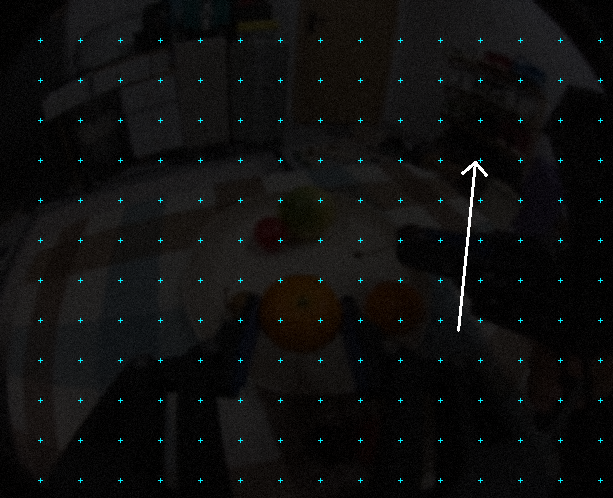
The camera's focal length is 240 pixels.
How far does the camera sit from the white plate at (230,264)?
22.7 cm.
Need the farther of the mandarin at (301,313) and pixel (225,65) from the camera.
Pixel (225,65).
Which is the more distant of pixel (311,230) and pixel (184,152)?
Pixel (184,152).
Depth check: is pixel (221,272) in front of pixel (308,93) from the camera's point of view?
Yes.
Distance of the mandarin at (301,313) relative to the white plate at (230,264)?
14.1 cm.
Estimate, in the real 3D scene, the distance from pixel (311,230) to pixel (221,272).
9.9 cm.
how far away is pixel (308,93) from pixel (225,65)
120.4 cm.
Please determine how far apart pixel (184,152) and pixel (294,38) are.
153.9 cm.
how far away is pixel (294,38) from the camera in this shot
165.7 cm.
